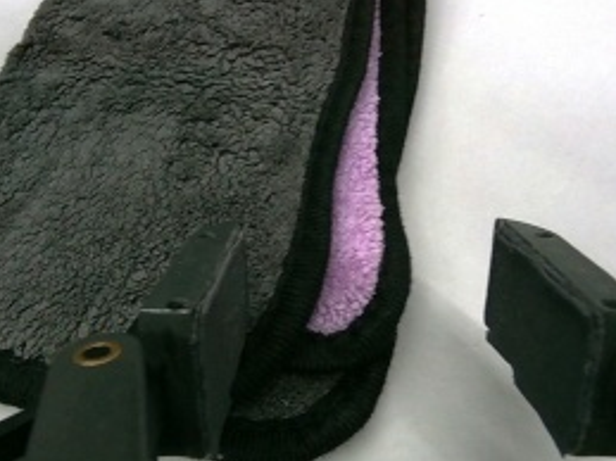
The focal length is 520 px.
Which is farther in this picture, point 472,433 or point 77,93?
point 77,93

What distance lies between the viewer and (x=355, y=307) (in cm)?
10.8

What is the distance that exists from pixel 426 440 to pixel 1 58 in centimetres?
23.3

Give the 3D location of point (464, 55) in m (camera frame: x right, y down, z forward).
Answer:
(0.054, -0.061, 0.176)

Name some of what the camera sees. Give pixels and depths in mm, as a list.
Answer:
- towel (115, 153): 148 mm

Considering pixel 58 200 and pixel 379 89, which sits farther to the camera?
pixel 379 89

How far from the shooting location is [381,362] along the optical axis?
113 millimetres

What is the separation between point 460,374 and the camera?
0.122m

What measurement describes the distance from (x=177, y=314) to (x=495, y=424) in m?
0.081

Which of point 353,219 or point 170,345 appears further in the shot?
point 353,219

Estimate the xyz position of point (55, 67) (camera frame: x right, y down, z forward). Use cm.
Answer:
(-8.6, -5.6, 17.7)

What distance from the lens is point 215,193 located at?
12.9cm

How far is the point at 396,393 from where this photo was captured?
0.121 metres

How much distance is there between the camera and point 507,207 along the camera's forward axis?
14.3cm

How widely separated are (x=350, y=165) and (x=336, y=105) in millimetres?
22

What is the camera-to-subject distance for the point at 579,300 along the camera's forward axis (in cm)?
7.0

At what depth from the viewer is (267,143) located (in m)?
0.141

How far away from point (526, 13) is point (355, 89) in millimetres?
77
